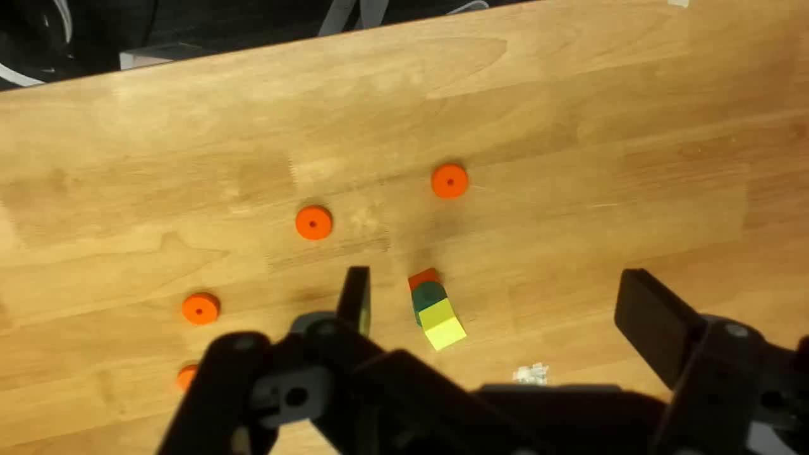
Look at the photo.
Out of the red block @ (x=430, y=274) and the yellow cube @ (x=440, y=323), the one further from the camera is the red block.
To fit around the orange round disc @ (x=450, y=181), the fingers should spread 0.04m.
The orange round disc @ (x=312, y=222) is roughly 0.04m across.
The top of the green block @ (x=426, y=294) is 0.06m above the table.
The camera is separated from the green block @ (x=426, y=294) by 0.48m.
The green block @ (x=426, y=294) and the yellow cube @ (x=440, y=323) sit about 0.05m from each other.
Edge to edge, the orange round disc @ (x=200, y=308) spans 0.04m.
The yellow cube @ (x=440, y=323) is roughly 0.03m across.
